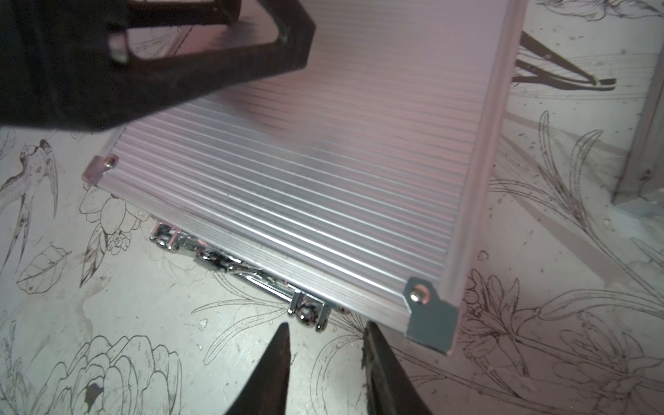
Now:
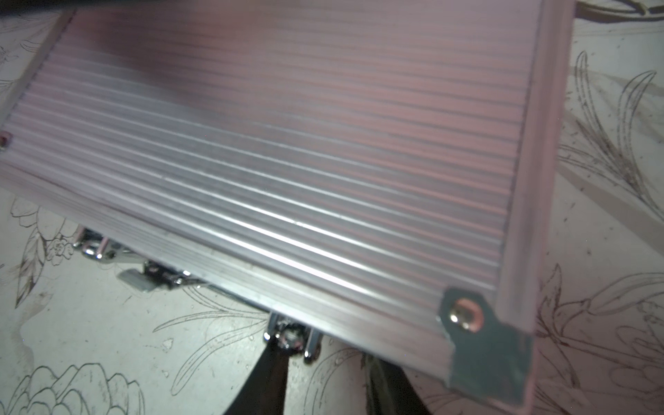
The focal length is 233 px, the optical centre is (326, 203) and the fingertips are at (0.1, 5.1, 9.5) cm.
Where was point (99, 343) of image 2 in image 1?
[147, 319]
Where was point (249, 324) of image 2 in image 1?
[269, 311]
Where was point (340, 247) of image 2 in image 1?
[345, 249]
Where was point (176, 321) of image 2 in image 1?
[210, 305]
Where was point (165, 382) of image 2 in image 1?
[199, 354]
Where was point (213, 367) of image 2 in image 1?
[238, 344]
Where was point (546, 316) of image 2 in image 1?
[506, 318]
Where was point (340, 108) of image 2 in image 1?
[351, 153]
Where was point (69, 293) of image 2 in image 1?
[124, 278]
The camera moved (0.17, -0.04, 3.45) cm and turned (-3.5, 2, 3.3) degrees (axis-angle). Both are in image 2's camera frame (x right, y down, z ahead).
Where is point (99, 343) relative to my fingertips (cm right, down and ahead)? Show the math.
In image 1: (147, 319)
Lens distortion: small
Corrected for the turn = (147, 319) rotated by (3.5, -2, -3.3) degrees = (146, 315)
Shift in x = 146 − 99 = 47 px
Pixels from centre = 146 − 326 = -180 px
Depth = (focal length × move right − pixels from centre × move ahead) ÷ shift = (233 × 0.17 − (-180) × 3.45) ÷ 47 = (39.61 − (-621)) ÷ 47 = 660.61 ÷ 47 = 14.1 cm
Right of the camera ≈ -13.7 cm
Down from the camera ≈ 7.9 cm
From the fingertips = (right, down, depth) − fingertips = (-13.7, 7.9, 14.1) − (0.1, 5.1, 9.5) = (-13.8, 2.8, 4.6) cm
Is that point where the fingertips would close? no
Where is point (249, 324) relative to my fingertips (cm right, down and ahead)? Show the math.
In image 1: (269, 311)
Lens distortion: small
Corrected for the turn = (269, 311) rotated by (3.5, -2, -3.3) degrees = (268, 298)
Shift in y = 298 − 324 = -26 px
Pixels from centre = 298 − 203 = 95 px
Depth = (focal length × move down − pixels from centre × move ahead) ÷ shift = (233 × (-0.04) − 95 × 3.45) ÷ (-26) = (-9.32 − 327.75) ÷ (-26) = -337.07 ÷ (-26) = 13.0 cm
Right of the camera ≈ -4.3 cm
Down from the camera ≈ 6.3 cm
From the fingertips = (right, down, depth) − fingertips = (-4.3, 6.3, 13.0) − (0.1, 5.1, 9.5) = (-4.4, 1.2, 3.5) cm
Is that point where the fingertips would close? no
